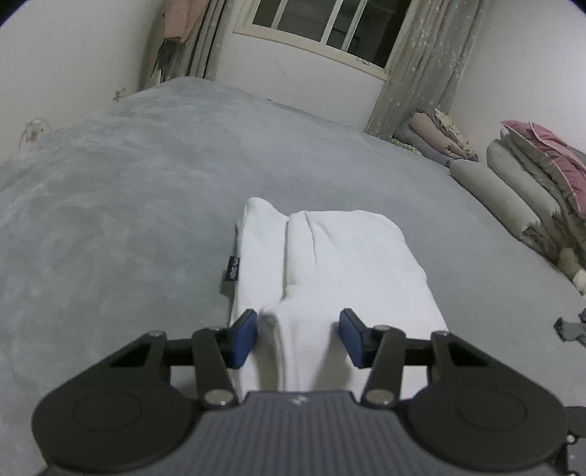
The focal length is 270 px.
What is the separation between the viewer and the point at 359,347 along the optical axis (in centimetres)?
11.0

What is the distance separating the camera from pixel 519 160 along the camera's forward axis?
0.959m

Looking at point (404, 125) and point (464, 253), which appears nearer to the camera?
point (464, 253)

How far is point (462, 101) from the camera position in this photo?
6.723 feet

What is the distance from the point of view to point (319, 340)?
0.138 metres

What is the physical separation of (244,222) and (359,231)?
9.9 cm

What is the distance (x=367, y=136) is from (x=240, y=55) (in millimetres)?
1533

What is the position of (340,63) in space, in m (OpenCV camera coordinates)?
(0.349, -1.658, 1.977)

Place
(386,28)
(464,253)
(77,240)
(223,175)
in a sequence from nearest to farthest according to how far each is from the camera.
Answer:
(77,240) < (223,175) < (464,253) < (386,28)

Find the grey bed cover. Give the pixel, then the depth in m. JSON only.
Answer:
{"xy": [121, 227], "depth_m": 0.204}

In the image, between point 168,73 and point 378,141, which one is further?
point 168,73

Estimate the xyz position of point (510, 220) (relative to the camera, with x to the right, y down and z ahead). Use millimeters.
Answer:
(823, -121, 840)

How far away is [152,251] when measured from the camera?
201 mm

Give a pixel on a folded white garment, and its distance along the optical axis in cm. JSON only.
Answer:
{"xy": [340, 264], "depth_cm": 19.9}

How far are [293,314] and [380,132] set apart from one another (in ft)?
8.160

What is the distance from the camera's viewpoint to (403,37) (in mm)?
1825

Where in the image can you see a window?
[325, 26]

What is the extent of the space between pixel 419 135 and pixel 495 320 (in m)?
2.104

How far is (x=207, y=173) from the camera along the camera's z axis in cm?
34.1

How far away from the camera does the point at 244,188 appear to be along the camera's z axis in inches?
13.45
